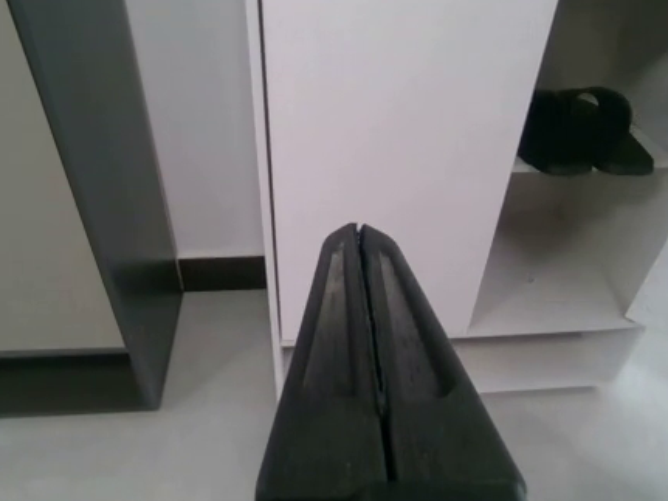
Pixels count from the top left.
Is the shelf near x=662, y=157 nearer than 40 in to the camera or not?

yes

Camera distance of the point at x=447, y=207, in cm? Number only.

50.3

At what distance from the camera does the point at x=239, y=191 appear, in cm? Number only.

75.9

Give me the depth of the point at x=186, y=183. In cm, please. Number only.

74.4

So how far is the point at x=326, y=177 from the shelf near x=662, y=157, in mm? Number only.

387

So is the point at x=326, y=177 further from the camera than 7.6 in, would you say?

yes

